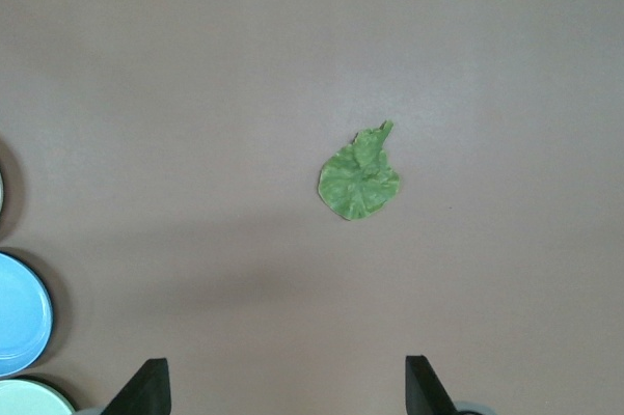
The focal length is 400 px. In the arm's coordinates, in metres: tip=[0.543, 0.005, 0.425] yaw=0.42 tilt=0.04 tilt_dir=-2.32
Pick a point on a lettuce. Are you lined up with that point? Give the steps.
Lettuce: at (360, 177)
Spot straight below the gripper: (315, 218)
Offset right in the picture: about 0.067 m
Offset up in the picture: about 0.059 m
Picture right, in the arm's axes = (cos(yaw), sin(yaw)) = (cos(0.42), sin(0.42)) = (0.913, 0.408)
Picture up, in the arm's axes = (-sin(yaw), cos(yaw)) = (-0.408, 0.913)
Move = offset right * picture right + offset up * picture up = 0.067 * (0.913, 0.408) + 0.059 * (-0.408, 0.913) = (0.037, 0.081) m
New position = tip + move = (0.543, 0.005) + (0.037, 0.081) = (0.580, 0.086) m
Length of the move = sqrt(0.037^2 + 0.081^2) = 0.089 m
Lined up (within 0.02 m)? 0.089 >= 0.02, so no
